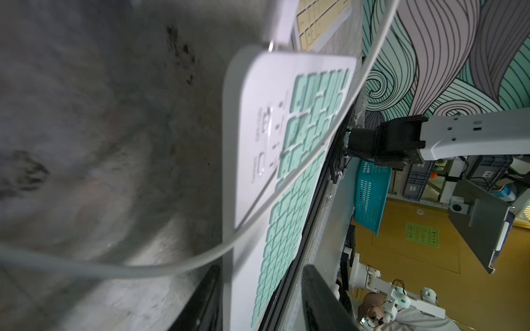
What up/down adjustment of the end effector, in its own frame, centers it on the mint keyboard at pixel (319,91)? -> Up 7.9 centimetres
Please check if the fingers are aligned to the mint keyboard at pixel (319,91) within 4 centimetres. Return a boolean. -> False
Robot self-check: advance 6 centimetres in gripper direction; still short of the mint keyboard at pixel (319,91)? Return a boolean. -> False
